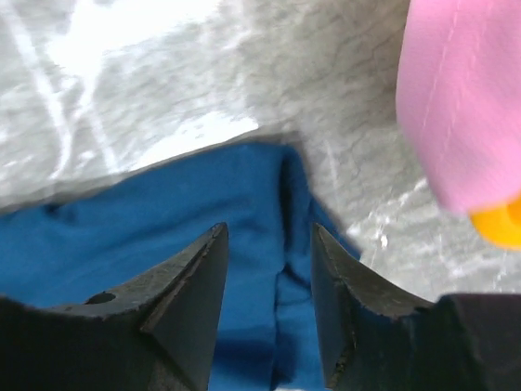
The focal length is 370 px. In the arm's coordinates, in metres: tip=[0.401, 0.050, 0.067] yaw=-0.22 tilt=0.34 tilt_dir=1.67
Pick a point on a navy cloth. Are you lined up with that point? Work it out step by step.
Navy cloth: pixel (48, 254)
Spot straight below the gripper: (281, 175)
Gap right in the picture ≈ -0.145 m
Gap up in the picture ≈ -0.058 m
Picture right, in the arm's axes = (cos(yaw), sin(yaw)) = (cos(-0.22), sin(-0.22)) = (0.976, -0.218)
Picture up, in the arm's axes = (-sin(yaw), cos(yaw)) = (0.218, 0.976)
Move = gap right * picture right + gap up * picture up = -0.145 * (0.976, -0.218) + (-0.058) * (0.218, 0.976) = (-0.154, -0.025) m
Target = tip + move = (0.401, 0.050) + (-0.154, -0.025) = (0.247, 0.025) m
Length of the move = sqrt((-0.154)^2 + (-0.025)^2) = 0.156 m
Lined up (within 0.02 m)? 0.156 >= 0.02, so no
